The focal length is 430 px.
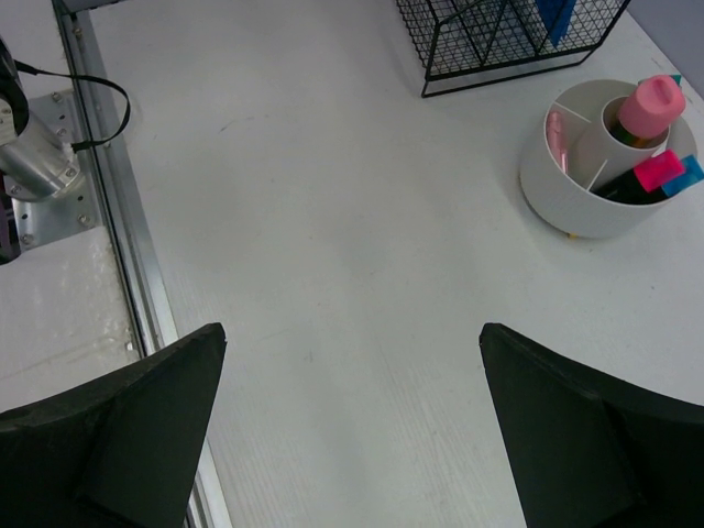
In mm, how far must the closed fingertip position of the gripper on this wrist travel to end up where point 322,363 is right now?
287

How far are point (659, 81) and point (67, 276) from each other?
0.584m

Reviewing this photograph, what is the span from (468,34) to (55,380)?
2.049 feet

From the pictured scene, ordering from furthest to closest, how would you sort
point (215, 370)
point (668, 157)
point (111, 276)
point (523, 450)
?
1. point (111, 276)
2. point (668, 157)
3. point (215, 370)
4. point (523, 450)

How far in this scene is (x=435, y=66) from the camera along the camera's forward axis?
555 millimetres

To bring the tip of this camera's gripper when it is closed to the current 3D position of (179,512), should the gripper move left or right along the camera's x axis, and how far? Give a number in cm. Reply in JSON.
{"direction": "left", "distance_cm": 4.4}

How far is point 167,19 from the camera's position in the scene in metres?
0.583

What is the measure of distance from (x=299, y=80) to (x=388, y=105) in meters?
0.118

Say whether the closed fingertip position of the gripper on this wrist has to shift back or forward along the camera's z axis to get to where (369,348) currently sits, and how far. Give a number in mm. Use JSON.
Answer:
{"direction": "forward", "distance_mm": 282}

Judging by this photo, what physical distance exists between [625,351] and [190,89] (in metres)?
0.581

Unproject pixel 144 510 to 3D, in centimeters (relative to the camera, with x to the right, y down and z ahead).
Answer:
(-4.6, 5.3, 9.3)

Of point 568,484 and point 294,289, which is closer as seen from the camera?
point 568,484

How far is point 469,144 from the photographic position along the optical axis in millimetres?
517

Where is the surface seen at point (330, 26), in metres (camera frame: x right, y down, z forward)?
(-0.036, -0.324, 0.580)

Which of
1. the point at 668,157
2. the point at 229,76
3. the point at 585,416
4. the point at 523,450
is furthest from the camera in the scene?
the point at 229,76

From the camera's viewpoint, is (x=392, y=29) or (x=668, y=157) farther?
(x=392, y=29)

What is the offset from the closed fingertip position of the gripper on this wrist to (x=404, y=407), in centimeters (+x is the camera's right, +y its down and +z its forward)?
(4.7, 11.0, 26.3)

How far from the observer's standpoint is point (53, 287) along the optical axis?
44.3 cm

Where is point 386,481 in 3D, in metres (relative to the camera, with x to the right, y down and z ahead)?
(0.026, 0.194, 0.389)

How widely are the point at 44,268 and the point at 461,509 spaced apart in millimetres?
477

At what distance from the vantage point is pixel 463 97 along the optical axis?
0.542 meters

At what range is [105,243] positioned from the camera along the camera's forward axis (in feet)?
1.510

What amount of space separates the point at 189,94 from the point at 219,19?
0.131 meters

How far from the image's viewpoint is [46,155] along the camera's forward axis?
44.7cm

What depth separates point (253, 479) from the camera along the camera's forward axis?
389 mm

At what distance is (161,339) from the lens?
431 mm
